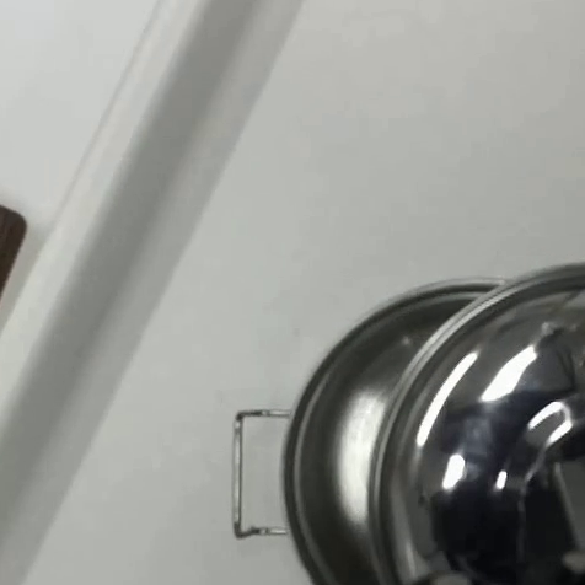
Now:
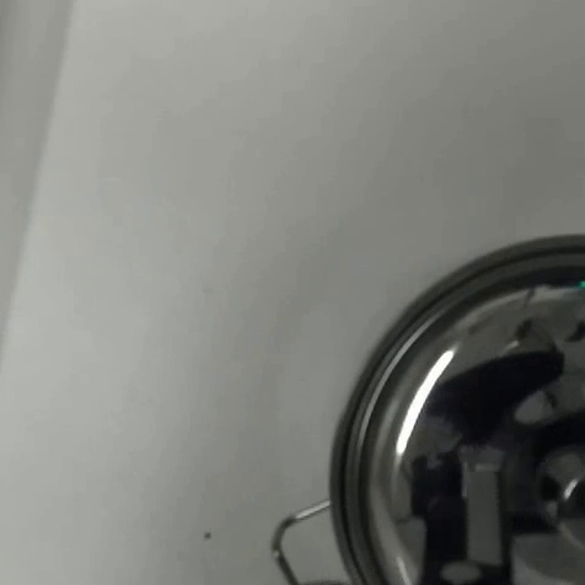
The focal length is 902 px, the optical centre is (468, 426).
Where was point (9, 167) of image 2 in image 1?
[182, 215]
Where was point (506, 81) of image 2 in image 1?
[568, 214]
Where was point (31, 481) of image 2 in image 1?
[136, 452]
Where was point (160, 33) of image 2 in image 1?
[312, 139]
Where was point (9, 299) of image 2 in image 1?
[156, 310]
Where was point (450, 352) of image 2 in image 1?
moved
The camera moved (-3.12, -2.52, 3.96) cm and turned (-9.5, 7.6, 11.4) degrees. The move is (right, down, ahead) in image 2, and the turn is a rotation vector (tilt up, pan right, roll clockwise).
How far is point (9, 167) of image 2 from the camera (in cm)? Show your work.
In image 1: (182, 215)
Lens distortion: small
With the camera's turn undone = (182, 215) rotated by (9.5, -7.6, -11.4) degrees = (-32, 114)
Shift in y = 114 - 167 = -53 px
Pixels from centre = 114 - 426 = -312 px
Depth = (focal length * move down - pixels from centre * move ahead) / shift = (902 * (-2.52) - (-312) * 3.96) / (-53) = (-2273.04 - (-1235.52)) / (-53) = -1037.52 / (-53) = 19.6 cm
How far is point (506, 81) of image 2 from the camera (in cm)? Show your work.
In image 1: (568, 214)
Lens distortion: small
With the camera's turn undone = (568, 214) rotated by (9.5, -7.6, -11.4) degrees = (389, 45)
Shift in x = 389 - 506 = -117 px
Pixels from centre = 389 - 468 = -79 px
Depth = (focal length * move right - pixels from centre * move ahead) / shift = (902 * (-3.12) - (-79) * 3.96) / (-117) = (-2814.24 - (-312.84)) / (-117) = -2501.4 / (-117) = 21.4 cm
